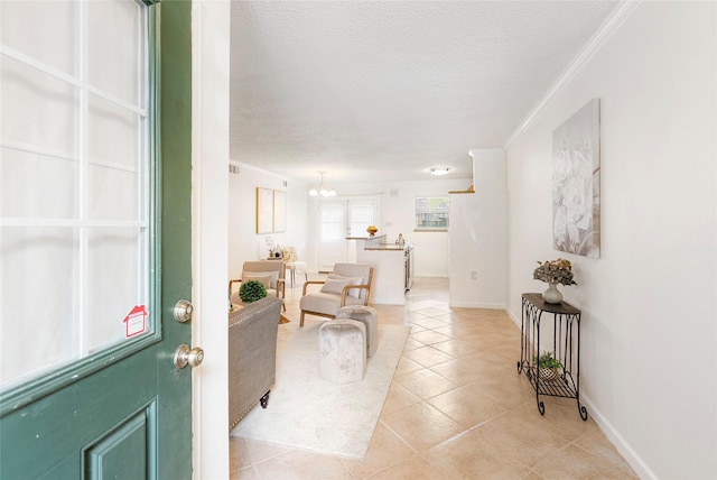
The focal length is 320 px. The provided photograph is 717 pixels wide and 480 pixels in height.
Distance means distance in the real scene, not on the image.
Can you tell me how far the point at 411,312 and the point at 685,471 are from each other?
357 centimetres

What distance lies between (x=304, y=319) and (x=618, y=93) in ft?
12.5

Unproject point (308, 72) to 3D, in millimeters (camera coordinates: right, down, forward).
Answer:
(-384, -1290, 2463)

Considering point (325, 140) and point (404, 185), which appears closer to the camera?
point (325, 140)

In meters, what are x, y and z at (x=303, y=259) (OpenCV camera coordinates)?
(-1.50, 0.53, 8.67)

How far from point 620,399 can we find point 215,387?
7.11 feet

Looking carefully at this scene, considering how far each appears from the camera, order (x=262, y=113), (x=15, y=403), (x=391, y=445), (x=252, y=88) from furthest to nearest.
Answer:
(x=262, y=113), (x=252, y=88), (x=391, y=445), (x=15, y=403)

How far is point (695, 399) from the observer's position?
51.9 inches

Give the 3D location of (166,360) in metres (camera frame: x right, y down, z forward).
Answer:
(-0.52, 0.33, 0.87)

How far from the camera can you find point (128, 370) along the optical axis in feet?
2.46

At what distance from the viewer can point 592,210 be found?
2078 millimetres

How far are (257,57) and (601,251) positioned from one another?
8.64 feet

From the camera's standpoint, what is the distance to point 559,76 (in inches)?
100

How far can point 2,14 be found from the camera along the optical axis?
0.54 meters

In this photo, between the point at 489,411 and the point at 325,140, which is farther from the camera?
the point at 325,140

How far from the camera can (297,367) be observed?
115 inches

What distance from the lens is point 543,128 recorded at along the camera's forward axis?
10.1ft

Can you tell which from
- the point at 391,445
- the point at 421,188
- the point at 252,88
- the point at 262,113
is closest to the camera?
the point at 391,445

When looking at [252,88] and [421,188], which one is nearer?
[252,88]

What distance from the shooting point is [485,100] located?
302 cm

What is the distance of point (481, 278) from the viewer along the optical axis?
16.4ft

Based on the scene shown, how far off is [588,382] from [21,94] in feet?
9.93

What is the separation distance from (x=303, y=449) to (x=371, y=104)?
2862 mm
